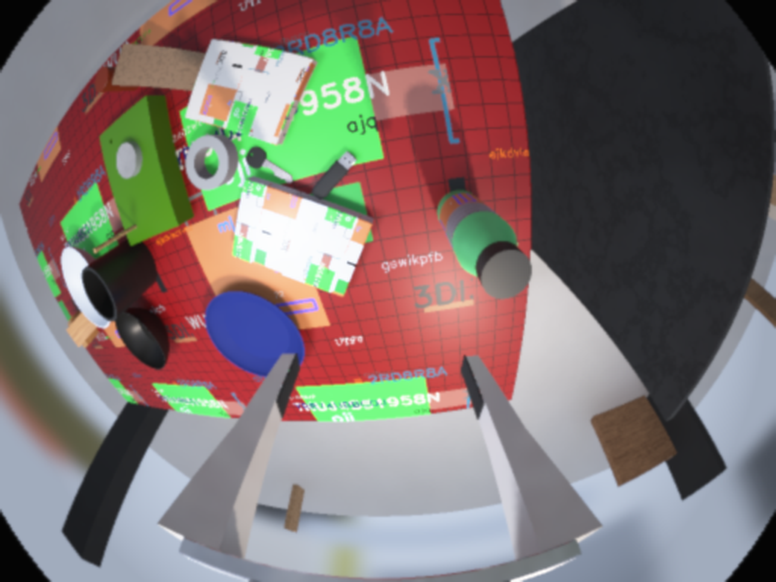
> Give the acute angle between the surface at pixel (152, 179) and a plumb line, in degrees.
about 90°
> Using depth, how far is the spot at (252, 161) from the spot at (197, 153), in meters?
about 0.060 m
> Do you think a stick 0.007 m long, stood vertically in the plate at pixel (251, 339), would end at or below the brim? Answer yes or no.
yes
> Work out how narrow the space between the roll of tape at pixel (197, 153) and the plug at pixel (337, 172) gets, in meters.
about 0.084 m
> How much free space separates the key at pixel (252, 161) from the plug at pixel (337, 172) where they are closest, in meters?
about 0.022 m
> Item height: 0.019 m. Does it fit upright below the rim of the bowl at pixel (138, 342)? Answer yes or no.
yes
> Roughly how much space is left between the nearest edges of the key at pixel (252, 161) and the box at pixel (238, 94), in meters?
about 0.010 m
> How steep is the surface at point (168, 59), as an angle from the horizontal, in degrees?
about 47°
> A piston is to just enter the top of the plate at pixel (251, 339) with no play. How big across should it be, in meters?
about 0.136 m
